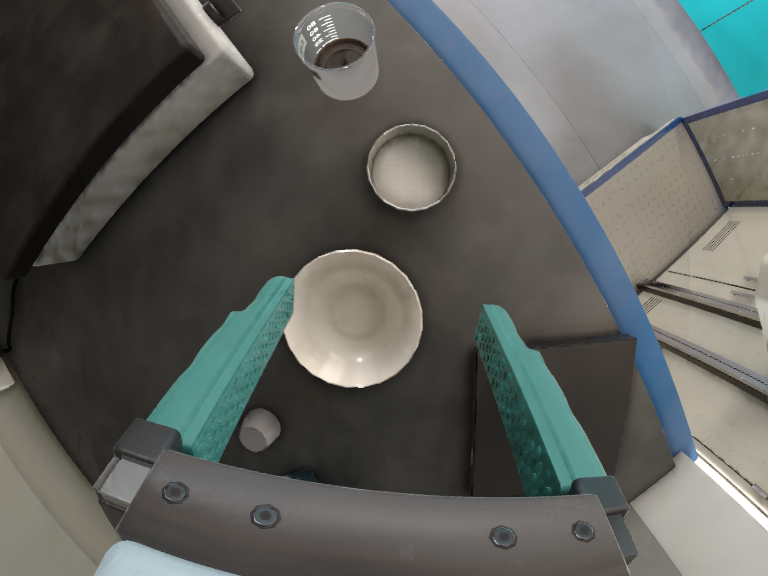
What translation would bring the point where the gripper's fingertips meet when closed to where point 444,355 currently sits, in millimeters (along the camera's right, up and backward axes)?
(49, -47, -151)

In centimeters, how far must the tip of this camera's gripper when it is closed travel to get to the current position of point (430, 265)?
14.7

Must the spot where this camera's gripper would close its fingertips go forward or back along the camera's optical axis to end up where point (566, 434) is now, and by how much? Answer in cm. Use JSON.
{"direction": "back", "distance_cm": 7.9}

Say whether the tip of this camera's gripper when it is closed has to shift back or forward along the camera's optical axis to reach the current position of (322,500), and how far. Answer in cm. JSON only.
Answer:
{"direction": "back", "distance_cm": 11.3}

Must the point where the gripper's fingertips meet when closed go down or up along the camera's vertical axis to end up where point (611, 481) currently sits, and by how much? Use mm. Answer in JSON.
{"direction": "down", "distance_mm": 36}

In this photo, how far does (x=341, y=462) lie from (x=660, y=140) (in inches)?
47.19

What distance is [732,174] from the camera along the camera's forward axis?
2.624 ft

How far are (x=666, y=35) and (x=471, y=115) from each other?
1458 mm

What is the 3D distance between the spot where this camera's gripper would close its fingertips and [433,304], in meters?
0.15

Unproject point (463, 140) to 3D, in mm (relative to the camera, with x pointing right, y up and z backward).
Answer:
(63, 117, -291)

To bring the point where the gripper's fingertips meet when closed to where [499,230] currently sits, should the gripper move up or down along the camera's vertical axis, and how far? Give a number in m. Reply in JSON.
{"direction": "up", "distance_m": 0.055}

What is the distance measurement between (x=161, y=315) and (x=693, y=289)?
1076 millimetres

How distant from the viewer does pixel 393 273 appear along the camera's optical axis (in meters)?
0.28

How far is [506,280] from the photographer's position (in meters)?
0.31

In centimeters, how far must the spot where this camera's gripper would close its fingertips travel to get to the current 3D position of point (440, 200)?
13.1

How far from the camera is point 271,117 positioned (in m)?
0.29

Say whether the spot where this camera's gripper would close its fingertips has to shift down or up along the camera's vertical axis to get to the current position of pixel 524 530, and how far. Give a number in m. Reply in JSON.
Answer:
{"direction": "down", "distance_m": 0.030}

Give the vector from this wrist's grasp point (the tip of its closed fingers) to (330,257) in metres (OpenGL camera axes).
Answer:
(-0.040, 0.031, -0.109)

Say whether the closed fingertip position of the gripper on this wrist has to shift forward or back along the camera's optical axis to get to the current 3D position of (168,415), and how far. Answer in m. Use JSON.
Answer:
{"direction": "back", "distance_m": 0.091}

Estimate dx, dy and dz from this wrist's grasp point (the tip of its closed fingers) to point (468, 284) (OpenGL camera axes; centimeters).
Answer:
(6.7, 1.2, -14.1)
